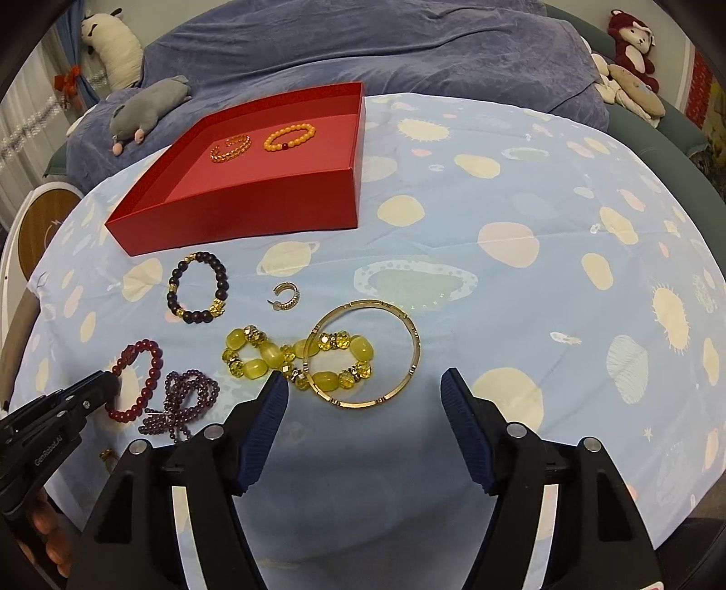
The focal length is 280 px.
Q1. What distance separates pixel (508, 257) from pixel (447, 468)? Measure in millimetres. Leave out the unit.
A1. 134

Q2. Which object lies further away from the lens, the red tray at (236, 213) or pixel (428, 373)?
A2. red tray at (236, 213)

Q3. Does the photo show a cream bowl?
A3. nope

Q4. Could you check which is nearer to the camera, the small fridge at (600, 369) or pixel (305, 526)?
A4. not visible

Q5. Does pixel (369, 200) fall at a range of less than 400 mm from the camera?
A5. yep

